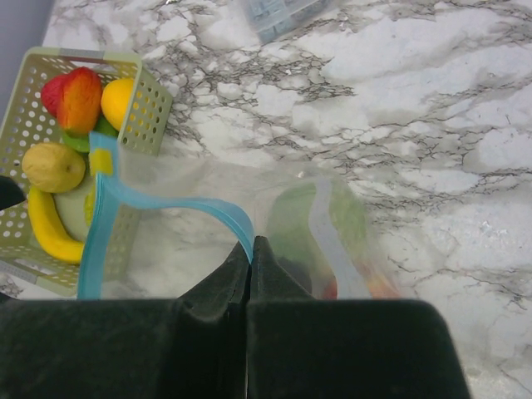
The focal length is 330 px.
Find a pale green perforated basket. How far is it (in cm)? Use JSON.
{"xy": [151, 105], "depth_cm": 42.2}
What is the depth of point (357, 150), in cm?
37.7
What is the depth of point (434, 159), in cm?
35.0
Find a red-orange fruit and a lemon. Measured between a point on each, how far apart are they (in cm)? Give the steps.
Red-orange fruit: pixel (73, 96), depth ≈ 40.1 cm
Lemon: pixel (51, 166), depth ≈ 43.0 cm
Offset across the image ≈ 9.6 cm
Depth offset = 43.0 - 40.1 = 2.9 cm
Total distance = √(offset across the image² + depth offset²) = √(9.6² + 2.9²) = 10.0 cm
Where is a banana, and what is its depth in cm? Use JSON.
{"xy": [49, 229], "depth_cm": 45.5}
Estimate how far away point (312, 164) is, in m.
0.390
